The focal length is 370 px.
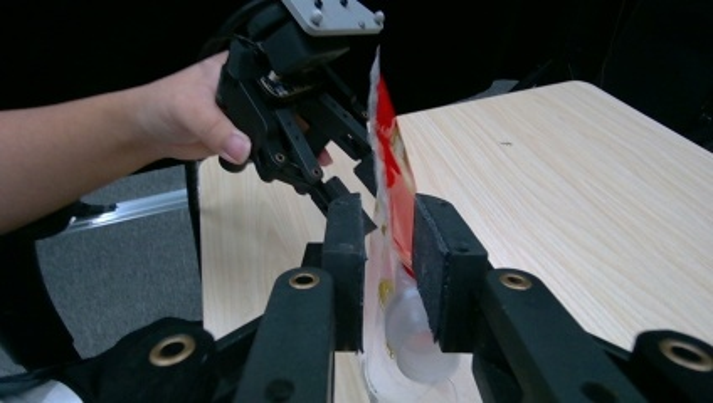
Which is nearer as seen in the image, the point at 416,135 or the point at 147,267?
the point at 416,135

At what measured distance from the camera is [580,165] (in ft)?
1.410

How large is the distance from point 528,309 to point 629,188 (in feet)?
1.418

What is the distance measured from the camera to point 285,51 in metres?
0.198

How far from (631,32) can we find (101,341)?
184.9cm

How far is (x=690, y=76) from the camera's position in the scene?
119.5cm

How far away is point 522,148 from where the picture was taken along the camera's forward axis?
0.458 m

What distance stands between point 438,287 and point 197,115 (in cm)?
20.4

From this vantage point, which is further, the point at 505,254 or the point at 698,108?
the point at 698,108

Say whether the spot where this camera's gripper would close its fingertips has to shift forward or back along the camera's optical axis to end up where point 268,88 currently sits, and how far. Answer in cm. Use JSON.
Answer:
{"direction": "forward", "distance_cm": 9.5}

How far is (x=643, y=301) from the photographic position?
30.5 cm

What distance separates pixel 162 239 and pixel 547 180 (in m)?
1.119

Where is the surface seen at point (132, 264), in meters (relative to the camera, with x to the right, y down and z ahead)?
(-0.671, 0.191, 1.088)

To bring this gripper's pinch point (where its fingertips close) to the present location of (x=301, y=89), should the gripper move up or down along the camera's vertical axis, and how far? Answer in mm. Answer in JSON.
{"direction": "up", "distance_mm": 76}

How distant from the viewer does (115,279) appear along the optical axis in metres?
1.054

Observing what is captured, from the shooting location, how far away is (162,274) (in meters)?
1.060

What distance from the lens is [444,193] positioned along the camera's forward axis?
1.325ft

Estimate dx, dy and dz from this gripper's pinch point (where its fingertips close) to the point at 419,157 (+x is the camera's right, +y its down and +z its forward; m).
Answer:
(0.070, -0.061, 0.339)

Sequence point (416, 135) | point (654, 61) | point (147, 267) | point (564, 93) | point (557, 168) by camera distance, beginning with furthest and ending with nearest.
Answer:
1. point (654, 61)
2. point (147, 267)
3. point (564, 93)
4. point (416, 135)
5. point (557, 168)

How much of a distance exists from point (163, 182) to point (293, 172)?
1.291 meters

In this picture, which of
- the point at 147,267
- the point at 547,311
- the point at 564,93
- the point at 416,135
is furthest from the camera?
the point at 147,267

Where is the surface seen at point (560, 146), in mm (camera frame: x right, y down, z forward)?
(257, -68, 457)

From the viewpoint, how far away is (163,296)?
101.3cm

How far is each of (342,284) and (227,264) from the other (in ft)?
0.980

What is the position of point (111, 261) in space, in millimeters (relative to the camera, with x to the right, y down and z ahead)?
(-740, 183, 1100)

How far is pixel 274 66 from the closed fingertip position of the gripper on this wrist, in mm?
135
